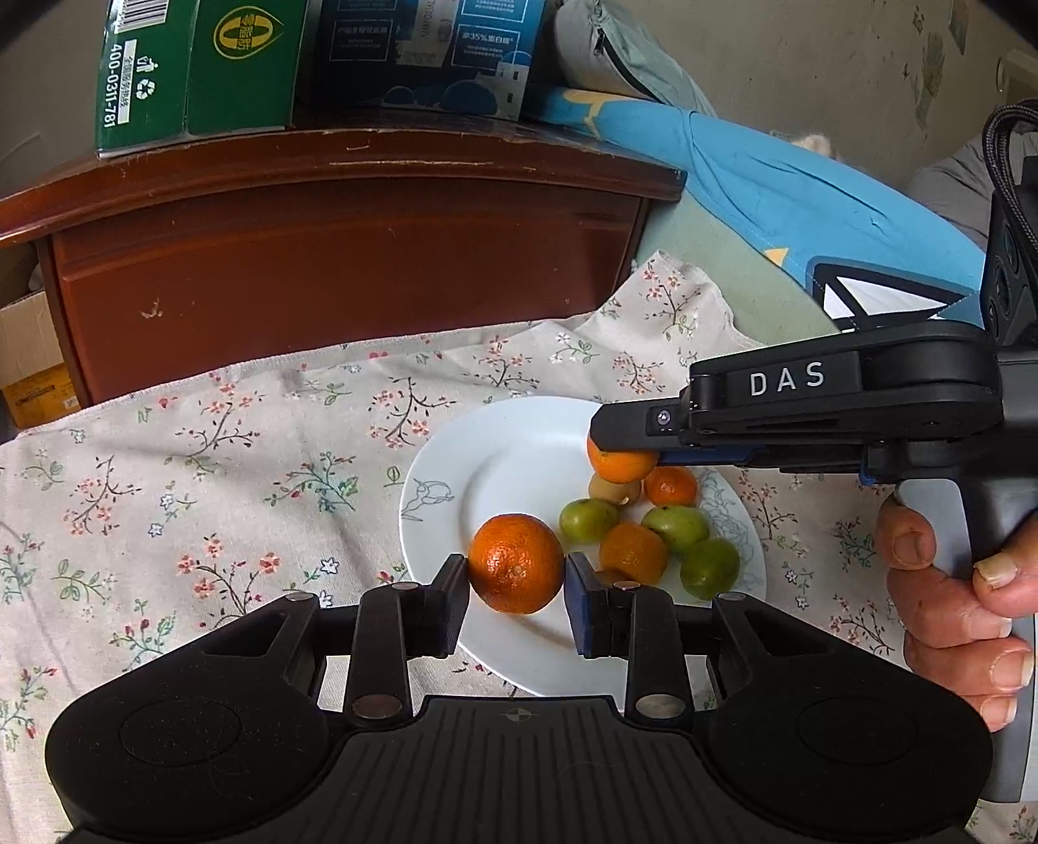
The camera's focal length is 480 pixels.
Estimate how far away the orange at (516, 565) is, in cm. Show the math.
Real size ≈ 3.1 cm
Edges: (516, 514), (516, 613)
Size in the image = 613 − 514 = 99 px
Depth = focal length × real size / size in the image = 480 × 3.1 / 99 = 15.0 cm
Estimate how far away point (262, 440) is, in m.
0.25
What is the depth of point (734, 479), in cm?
32.2
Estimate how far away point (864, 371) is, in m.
0.08
